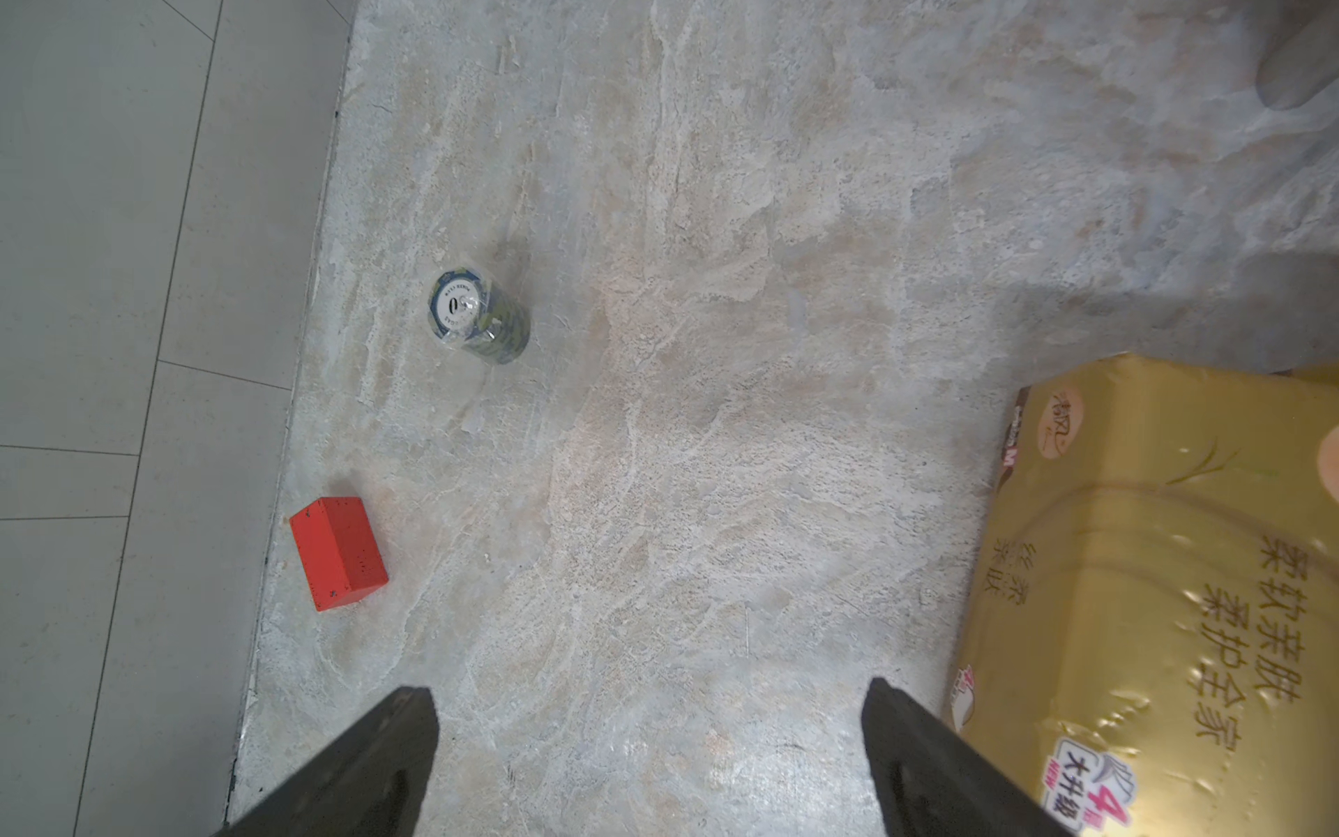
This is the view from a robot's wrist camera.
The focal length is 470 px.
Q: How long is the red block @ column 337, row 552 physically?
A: 6.2 centimetres
